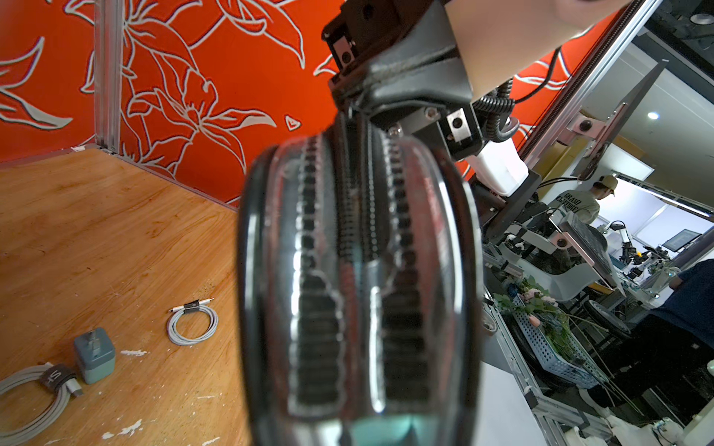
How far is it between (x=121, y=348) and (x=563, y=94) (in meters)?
0.954

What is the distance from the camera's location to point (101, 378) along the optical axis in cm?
31.1

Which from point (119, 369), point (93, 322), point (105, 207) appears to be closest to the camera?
point (119, 369)

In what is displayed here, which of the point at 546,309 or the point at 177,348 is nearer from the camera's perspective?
the point at 177,348

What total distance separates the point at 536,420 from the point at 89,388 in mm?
823

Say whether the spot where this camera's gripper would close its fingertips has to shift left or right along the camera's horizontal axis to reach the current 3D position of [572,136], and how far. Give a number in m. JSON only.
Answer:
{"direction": "right", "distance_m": 0.517}

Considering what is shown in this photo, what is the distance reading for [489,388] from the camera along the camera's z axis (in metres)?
0.590

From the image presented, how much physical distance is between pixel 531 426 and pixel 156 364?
74.2 centimetres

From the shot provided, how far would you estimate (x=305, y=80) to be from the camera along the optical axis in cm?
61.2

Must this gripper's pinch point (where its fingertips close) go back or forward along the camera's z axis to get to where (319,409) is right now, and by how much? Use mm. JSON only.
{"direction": "back", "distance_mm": 39}

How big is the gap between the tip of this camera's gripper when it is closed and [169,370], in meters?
0.398

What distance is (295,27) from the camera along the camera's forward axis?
569mm

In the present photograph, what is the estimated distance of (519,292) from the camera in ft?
4.131

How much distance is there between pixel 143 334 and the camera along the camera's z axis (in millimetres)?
368

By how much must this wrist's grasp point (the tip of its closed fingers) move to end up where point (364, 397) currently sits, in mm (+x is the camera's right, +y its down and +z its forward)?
(1, -11, -38)

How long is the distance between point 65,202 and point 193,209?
20.4 centimetres

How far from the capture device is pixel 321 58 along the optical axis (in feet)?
1.940

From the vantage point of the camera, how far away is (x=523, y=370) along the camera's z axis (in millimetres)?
707

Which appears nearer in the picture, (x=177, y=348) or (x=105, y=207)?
(x=177, y=348)

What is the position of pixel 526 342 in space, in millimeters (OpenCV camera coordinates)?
(713, 512, 1077)

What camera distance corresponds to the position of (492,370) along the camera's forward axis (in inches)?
25.38

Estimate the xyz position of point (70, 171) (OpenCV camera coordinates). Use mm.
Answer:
(-624, -89, 535)

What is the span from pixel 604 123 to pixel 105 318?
3.251ft

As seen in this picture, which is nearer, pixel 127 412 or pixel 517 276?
pixel 127 412

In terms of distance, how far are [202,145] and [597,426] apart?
1.241 m

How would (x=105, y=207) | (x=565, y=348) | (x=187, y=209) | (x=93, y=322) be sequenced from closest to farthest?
(x=93, y=322)
(x=105, y=207)
(x=187, y=209)
(x=565, y=348)

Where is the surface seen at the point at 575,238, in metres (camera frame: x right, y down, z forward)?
(0.462, 0.045, 0.540)
